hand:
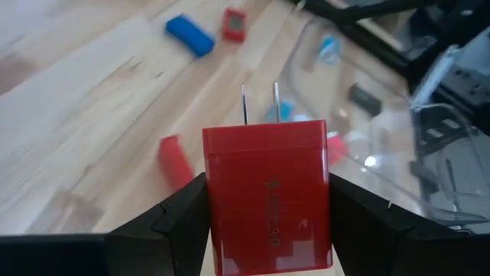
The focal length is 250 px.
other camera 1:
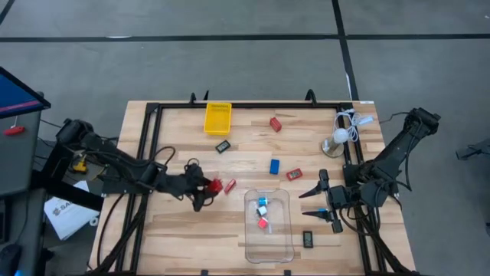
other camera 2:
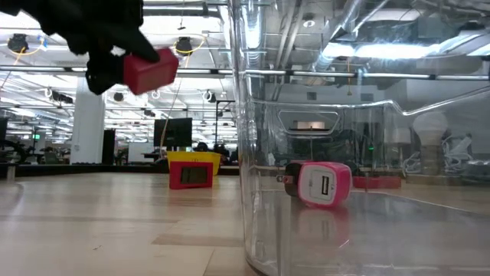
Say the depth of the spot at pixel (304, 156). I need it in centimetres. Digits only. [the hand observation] 8.9
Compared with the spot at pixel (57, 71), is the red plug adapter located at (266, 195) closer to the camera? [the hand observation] yes
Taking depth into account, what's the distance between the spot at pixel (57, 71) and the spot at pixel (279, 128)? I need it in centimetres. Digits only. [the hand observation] 26.3
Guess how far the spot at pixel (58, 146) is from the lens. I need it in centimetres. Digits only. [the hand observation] 21.0
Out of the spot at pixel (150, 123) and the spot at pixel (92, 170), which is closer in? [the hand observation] spot at pixel (92, 170)
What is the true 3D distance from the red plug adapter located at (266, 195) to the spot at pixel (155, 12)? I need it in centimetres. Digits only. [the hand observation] 35.8
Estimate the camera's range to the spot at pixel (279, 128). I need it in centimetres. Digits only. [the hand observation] 8.9
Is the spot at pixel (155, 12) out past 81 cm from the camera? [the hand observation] no
